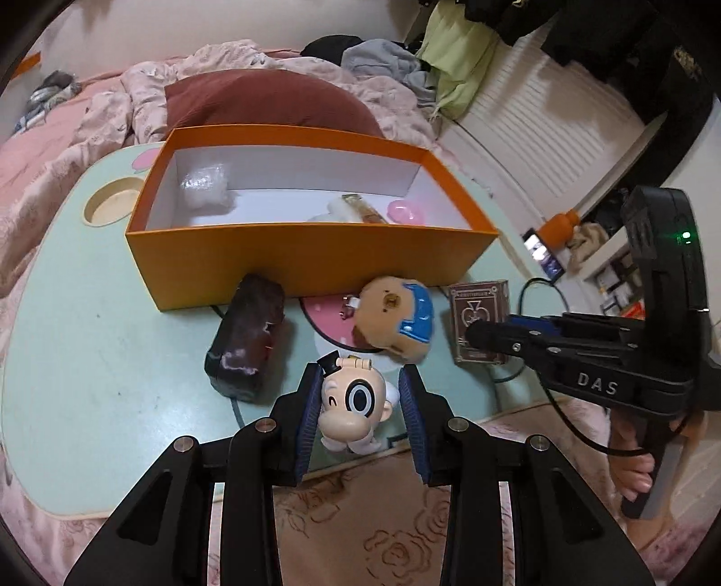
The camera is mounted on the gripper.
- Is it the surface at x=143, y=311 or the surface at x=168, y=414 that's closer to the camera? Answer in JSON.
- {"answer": "surface at x=168, y=414"}
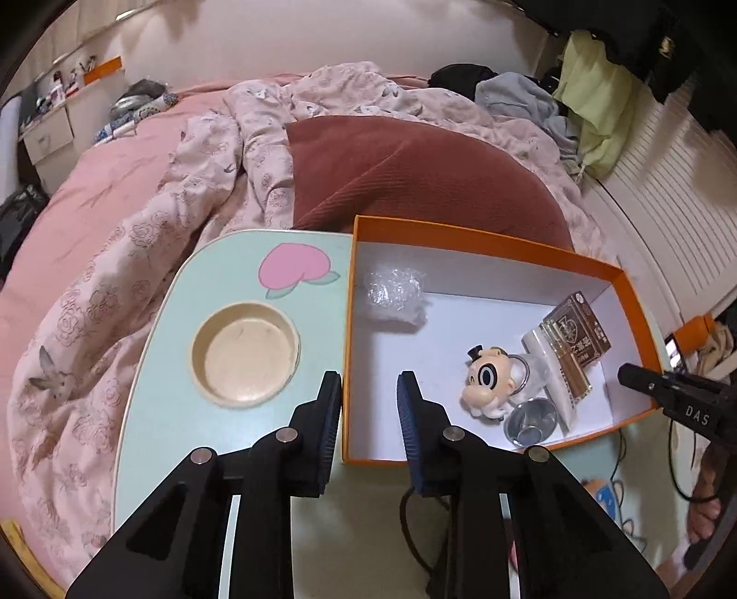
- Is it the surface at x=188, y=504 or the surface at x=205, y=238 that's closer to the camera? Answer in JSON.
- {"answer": "surface at x=188, y=504"}
